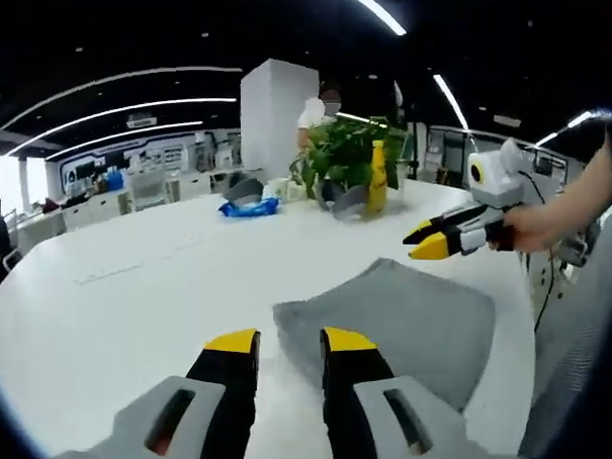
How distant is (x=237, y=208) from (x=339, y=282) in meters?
0.412

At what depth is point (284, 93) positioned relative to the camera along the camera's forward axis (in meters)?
2.938

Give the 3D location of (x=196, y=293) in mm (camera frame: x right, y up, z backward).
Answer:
(-146, -86, -251)

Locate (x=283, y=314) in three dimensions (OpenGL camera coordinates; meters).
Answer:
(-0.024, -0.092, -0.218)

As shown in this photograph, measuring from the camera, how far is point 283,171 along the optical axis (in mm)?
3293

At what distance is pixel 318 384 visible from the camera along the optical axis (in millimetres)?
138

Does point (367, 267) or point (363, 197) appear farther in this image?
point (363, 197)

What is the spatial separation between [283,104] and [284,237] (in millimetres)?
3252

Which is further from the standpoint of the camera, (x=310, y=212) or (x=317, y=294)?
(x=310, y=212)

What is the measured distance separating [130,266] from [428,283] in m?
0.506

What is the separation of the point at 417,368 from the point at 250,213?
0.543 metres

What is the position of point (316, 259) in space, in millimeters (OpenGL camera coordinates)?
(17, -49, -351)

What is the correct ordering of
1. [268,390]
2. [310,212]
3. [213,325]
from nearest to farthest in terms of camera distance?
[268,390] → [213,325] → [310,212]

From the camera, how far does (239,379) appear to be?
6.1 centimetres

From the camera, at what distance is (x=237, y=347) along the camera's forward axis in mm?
83

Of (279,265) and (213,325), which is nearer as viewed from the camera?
(213,325)

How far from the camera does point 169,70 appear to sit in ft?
7.666

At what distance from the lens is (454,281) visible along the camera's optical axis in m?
0.264

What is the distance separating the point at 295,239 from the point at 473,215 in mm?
330

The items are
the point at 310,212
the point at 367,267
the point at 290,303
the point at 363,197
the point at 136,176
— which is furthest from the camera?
the point at 136,176

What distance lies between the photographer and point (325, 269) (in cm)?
32.1

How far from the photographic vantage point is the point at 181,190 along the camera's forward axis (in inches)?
89.64

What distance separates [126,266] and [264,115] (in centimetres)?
335.1
